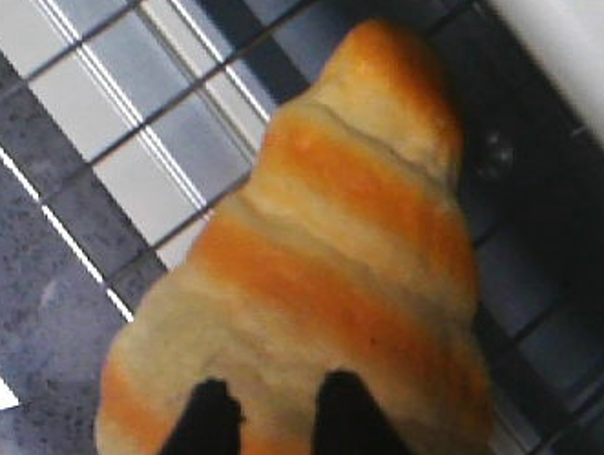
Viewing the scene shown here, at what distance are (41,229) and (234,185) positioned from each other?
65 millimetres

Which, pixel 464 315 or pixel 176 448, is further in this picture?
pixel 464 315

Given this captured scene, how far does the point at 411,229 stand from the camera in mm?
168

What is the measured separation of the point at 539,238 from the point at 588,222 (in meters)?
0.02

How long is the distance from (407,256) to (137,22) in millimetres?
113

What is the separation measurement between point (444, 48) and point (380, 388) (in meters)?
0.14

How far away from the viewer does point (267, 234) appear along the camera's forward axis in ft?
0.55

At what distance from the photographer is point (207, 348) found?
162 millimetres

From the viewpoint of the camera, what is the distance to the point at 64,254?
0.26 m

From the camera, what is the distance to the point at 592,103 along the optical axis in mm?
95

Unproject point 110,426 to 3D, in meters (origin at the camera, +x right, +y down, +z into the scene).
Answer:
(-0.036, 0.038, 0.170)

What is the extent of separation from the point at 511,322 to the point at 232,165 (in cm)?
9.5

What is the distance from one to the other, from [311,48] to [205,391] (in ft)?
0.54

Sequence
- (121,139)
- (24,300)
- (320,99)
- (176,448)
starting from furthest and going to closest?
(24,300)
(121,139)
(320,99)
(176,448)

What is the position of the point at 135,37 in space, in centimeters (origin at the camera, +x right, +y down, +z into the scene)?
(-4.5, -5.1, 23.8)

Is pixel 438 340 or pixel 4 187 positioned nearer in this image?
pixel 438 340

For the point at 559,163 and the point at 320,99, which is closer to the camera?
the point at 320,99

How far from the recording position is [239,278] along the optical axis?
0.539 ft

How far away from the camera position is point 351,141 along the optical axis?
17.2 cm

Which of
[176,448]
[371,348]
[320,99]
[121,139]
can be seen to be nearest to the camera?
[176,448]

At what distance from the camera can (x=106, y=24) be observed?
235 mm

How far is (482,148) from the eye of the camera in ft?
0.89

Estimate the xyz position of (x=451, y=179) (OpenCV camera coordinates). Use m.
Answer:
(0.030, -0.010, 0.180)
